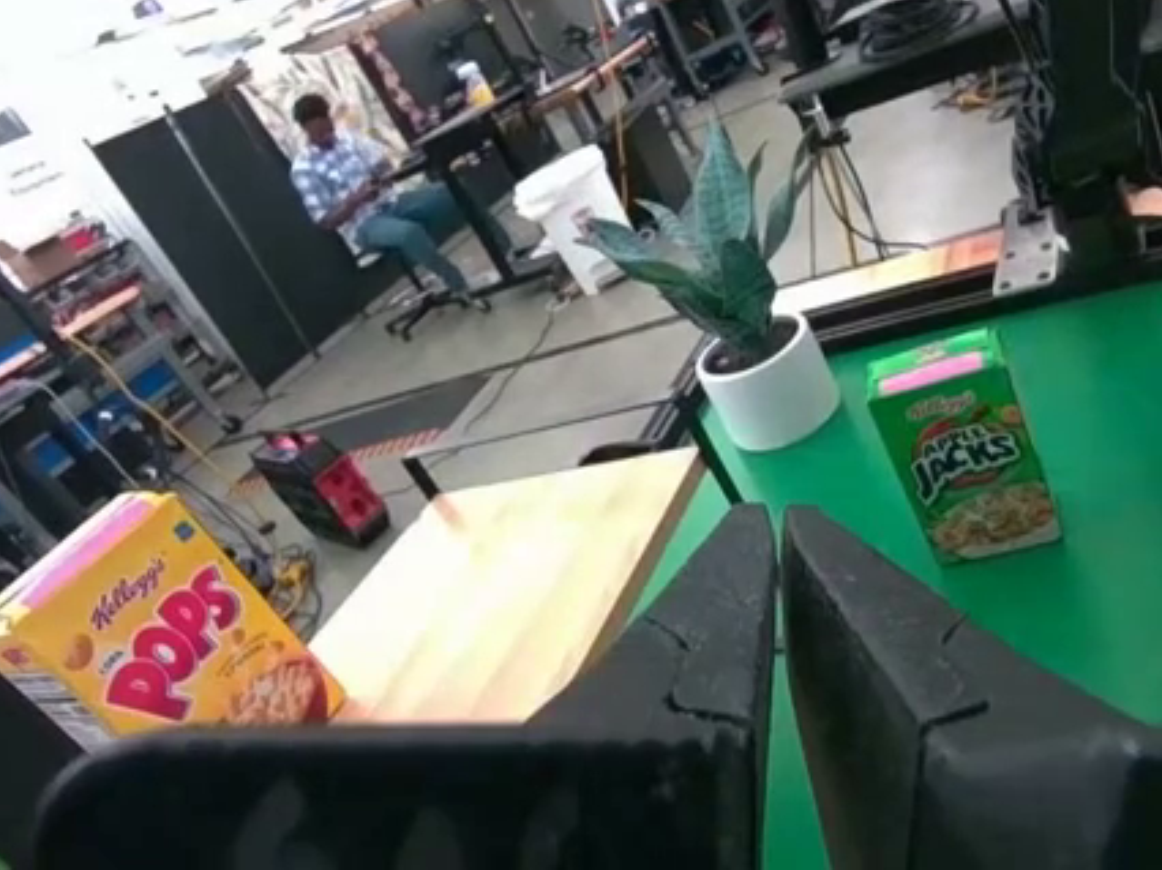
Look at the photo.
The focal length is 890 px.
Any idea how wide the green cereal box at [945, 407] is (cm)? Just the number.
7.1
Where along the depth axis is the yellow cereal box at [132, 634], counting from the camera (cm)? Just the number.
32.9
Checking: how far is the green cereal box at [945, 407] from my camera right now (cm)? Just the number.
46.0
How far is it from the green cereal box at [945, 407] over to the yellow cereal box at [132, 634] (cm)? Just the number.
37.5
